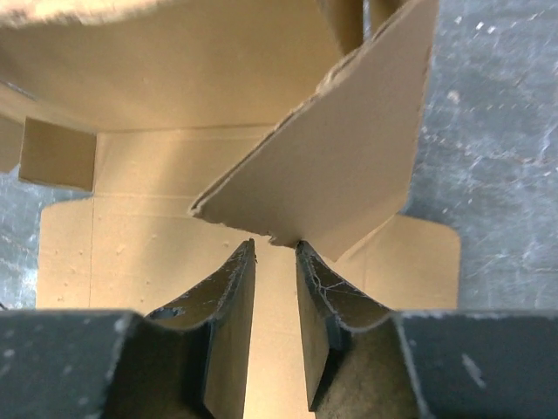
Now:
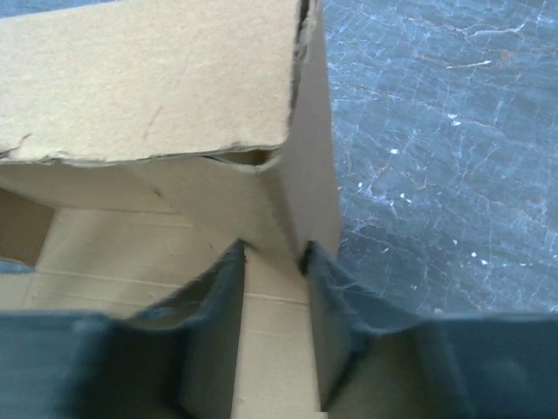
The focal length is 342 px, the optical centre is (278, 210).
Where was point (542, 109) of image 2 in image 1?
out of view
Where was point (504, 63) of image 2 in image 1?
out of view
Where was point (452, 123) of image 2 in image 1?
out of view
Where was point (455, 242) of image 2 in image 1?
[458, 20]
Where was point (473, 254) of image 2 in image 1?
[479, 25]
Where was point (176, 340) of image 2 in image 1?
on the gripper
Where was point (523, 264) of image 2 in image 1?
[534, 16]
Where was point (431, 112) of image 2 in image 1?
out of view
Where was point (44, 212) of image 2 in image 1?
[67, 132]
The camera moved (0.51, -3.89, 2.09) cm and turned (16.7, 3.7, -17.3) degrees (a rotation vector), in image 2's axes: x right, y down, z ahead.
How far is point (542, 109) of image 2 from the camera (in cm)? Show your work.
In image 1: out of view, so can't triangulate
Estimated depth ≈ 25.0 cm
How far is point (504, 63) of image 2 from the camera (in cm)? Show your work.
In image 1: out of view, so can't triangulate
Estimated depth ≈ 27.1 cm
